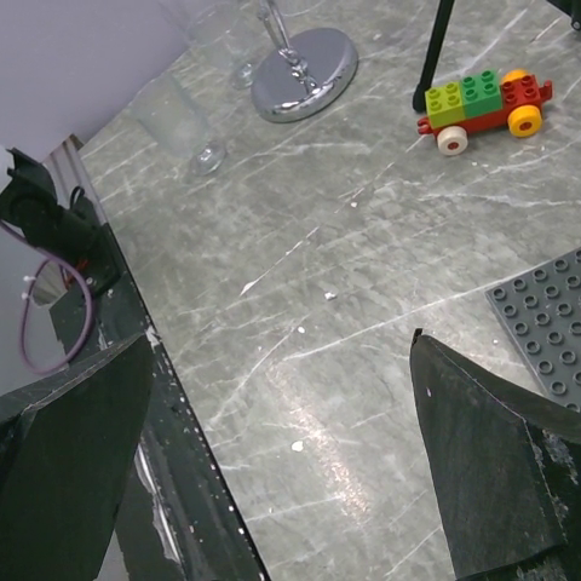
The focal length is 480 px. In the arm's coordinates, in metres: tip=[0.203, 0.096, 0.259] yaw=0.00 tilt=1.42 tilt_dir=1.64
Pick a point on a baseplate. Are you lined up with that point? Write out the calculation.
Baseplate: pixel (558, 311)
Going straight down, the gripper lands at: (439, 472)
Gap right in the picture: about 0.103 m
Gap up in the picture: about 0.099 m
Picture right, in the arm's axes = (cos(yaw), sin(yaw)) = (cos(0.00), sin(0.00)) = (1.000, 0.000)
Picture up, in the arm's axes = (-sin(yaw), cos(yaw)) = (0.000, 1.000)
Move = gap right * picture right + gap up * picture up = 0.103 * (1.000, 0.000) + 0.099 * (0.000, 1.000) = (0.103, 0.099) m
New position = tip + move = (0.203, 0.096) + (0.103, 0.099) = (0.306, 0.195) m
Distance to move = sqrt(0.103^2 + 0.099^2) = 0.143 m
Lined up (within 0.02 m)? 0.143 >= 0.02, so no
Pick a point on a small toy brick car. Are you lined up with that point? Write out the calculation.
Small toy brick car: pixel (477, 103)
Going straight down, the gripper lands at: (439, 472)
Gap right in the picture: about 0.087 m
Gap up in the picture: about 0.299 m
Picture right, in the arm's axes = (cos(yaw), sin(yaw)) = (cos(0.00), sin(0.00)) = (1.000, 0.000)
Picture up, in the arm's axes = (-sin(yaw), cos(yaw)) = (0.000, 1.000)
Move = gap right * picture right + gap up * picture up = 0.087 * (1.000, 0.000) + 0.299 * (0.000, 1.000) = (0.087, 0.299) m
New position = tip + move = (0.203, 0.096) + (0.087, 0.299) = (0.290, 0.395) m
Distance to move = sqrt(0.087^2 + 0.299^2) = 0.311 m
Lined up (within 0.02 m)? 0.311 >= 0.02, so no
